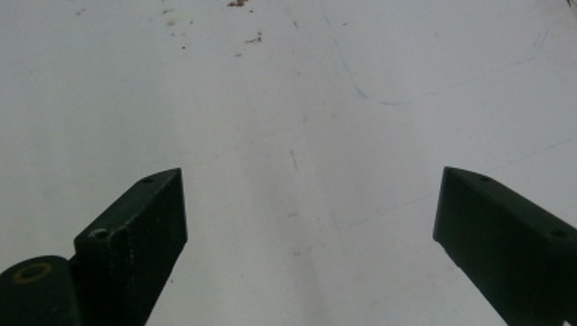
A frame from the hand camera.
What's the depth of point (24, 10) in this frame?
249 millimetres
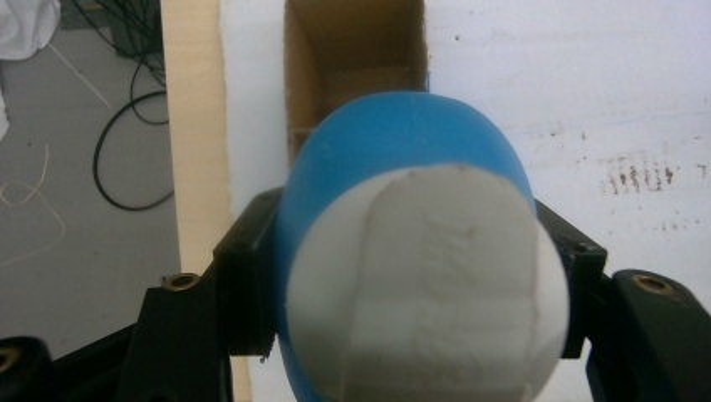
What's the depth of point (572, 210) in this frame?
390 millimetres
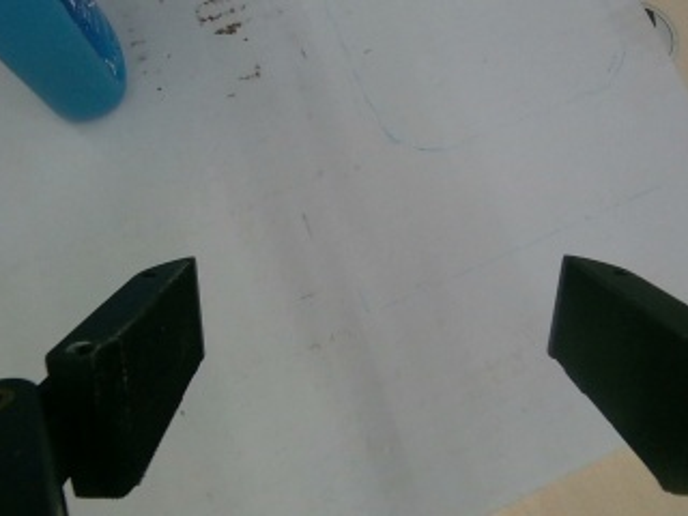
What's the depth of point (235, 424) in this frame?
241 millimetres
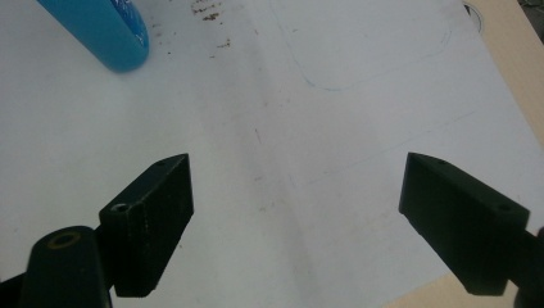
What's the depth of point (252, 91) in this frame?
267 millimetres
